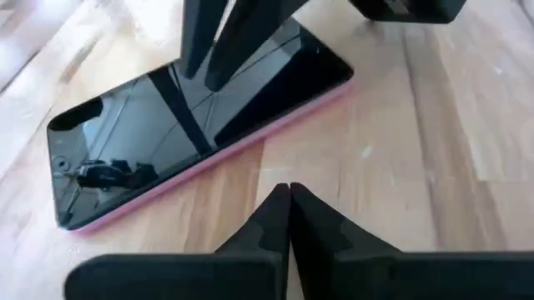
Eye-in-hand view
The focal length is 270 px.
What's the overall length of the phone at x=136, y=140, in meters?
It measures roughly 0.150 m.
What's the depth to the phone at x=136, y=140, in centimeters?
That's 12.9 cm.
